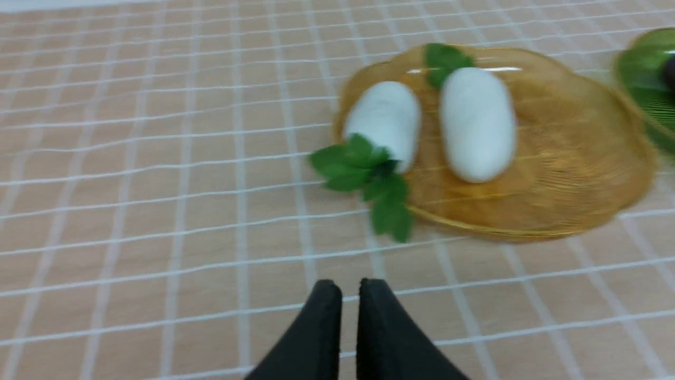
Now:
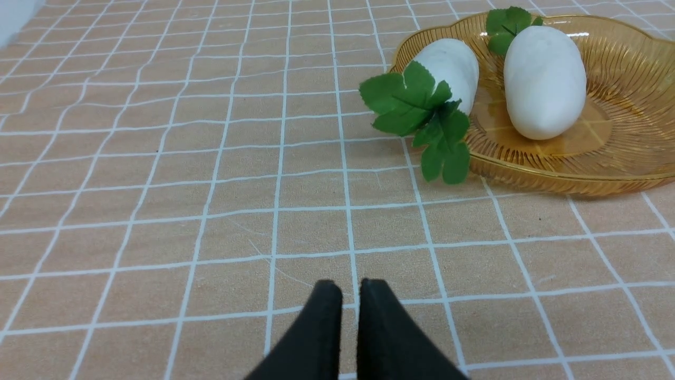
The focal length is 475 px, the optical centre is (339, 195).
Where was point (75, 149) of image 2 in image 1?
[34, 204]
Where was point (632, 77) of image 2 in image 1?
[556, 113]
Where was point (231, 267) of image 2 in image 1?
[203, 328]
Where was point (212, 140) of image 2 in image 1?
[173, 186]
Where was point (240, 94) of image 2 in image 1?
[194, 134]
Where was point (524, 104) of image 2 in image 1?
[463, 152]
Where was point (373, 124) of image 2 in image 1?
[326, 185]
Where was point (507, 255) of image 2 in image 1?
[451, 300]
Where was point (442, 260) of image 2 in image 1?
hidden
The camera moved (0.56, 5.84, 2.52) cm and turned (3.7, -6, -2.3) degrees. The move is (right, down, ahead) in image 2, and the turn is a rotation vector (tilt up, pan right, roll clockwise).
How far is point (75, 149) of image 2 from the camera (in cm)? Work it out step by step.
Match in image 1: (34, 204)
Lens distortion: small
Without the rotation = (34, 204) rotated by (-3.7, 6, 2.3) degrees = (99, 223)
Disparity in y = 223 - 149 = 74 px
Pixels from centre = 223 - 195 = 28 px
Depth = (focal length × move down - pixels from centre × move ahead) / disparity = (475 × 5.84 - 28 × 2.52) / 74 = (2774 - 70.56) / 74 = 2703.44 / 74 = 36.5 cm
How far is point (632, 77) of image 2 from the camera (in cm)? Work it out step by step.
Match in image 1: (556, 113)
Lens distortion: small
Without the rotation = (556, 113) rotated by (-3.7, 6, 2.3) degrees = (620, 151)
Disparity in y = 151 - 77 = 74 px
Pixels from centre = 151 - 195 = -44 px
Depth = (focal length × move down - pixels from centre × move ahead) / disparity = (475 × 5.84 - (-44) × 2.52) / 74 = (2774 - (-110.88)) / 74 = 2884.88 / 74 = 39.0 cm
